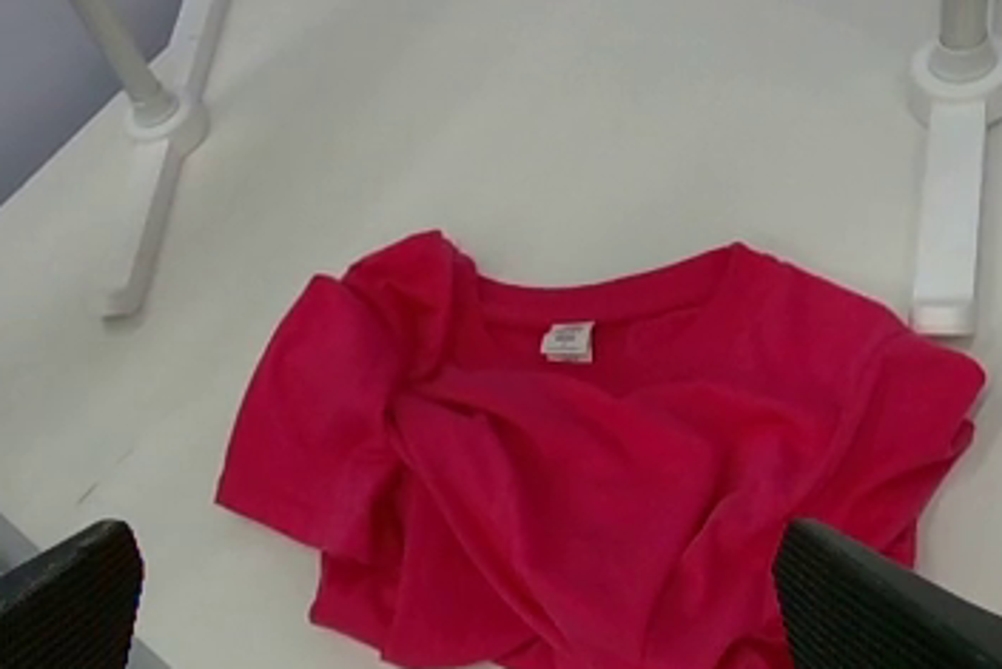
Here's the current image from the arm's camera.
1. What's the as-the-crow-flies distance from the red sleeve at (x=311, y=459) to the white tag at (x=570, y=343)? Tell me briefly.
About 6.1 inches apart.
2. How long would the red sleeve at (x=311, y=459) be if I held it up to a ruler? Tell me briefly.
Looks like 5.3 inches.
3. Which is the more faraway one, the t-shirt or the white tag? Tell me briefly.
That would be the white tag.
